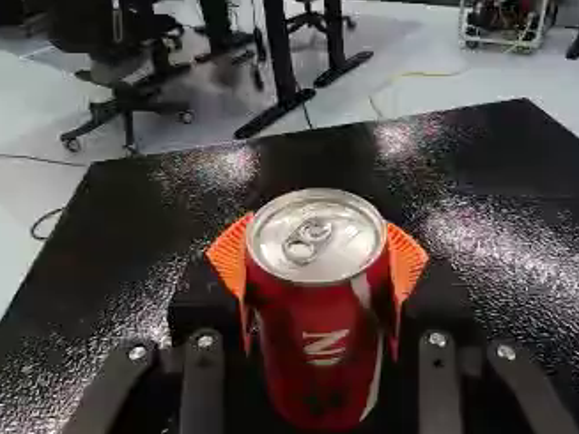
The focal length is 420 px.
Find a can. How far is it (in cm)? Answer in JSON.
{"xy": [316, 248], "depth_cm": 15.4}
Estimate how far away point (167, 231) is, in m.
0.338
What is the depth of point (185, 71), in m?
2.928
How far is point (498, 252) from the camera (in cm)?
28.7
